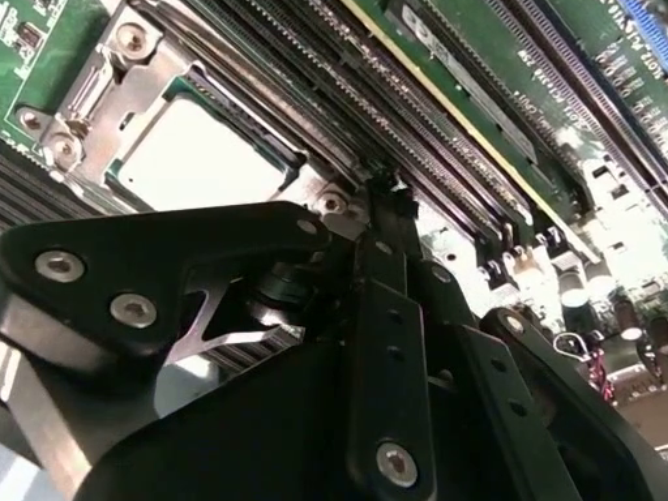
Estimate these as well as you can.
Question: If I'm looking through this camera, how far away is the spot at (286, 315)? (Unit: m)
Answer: About 0.111 m from the camera.

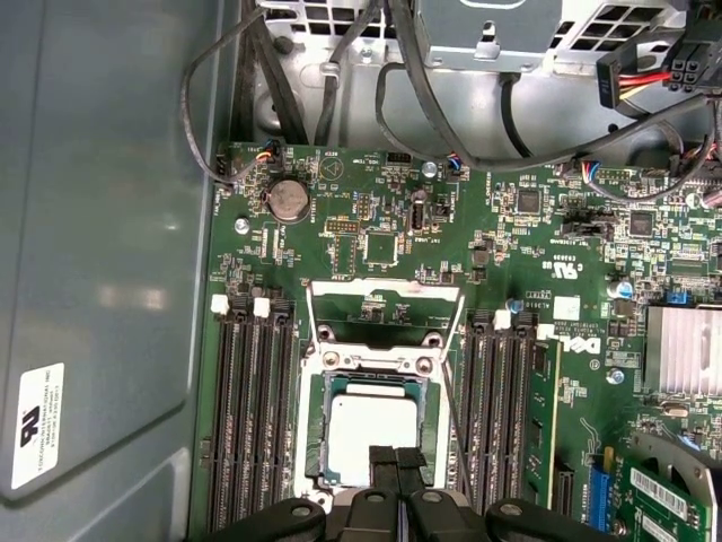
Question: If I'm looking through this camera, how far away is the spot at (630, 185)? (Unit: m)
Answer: About 0.227 m from the camera.

